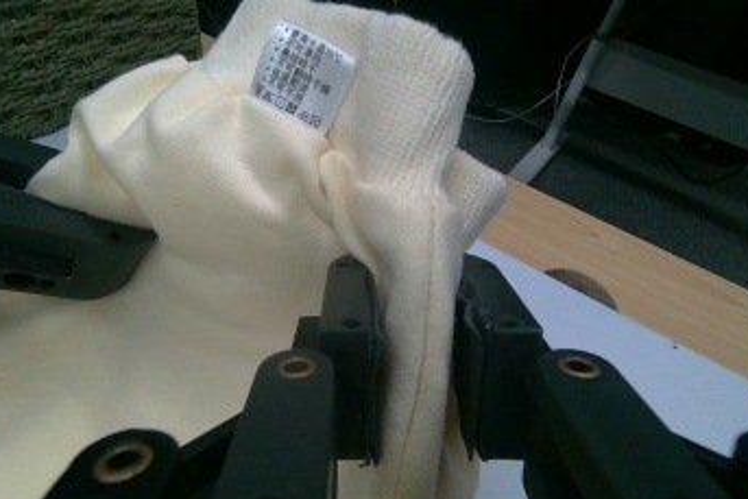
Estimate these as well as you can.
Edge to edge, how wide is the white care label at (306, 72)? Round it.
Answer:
about 2 cm
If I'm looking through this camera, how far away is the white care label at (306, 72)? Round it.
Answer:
about 9 cm
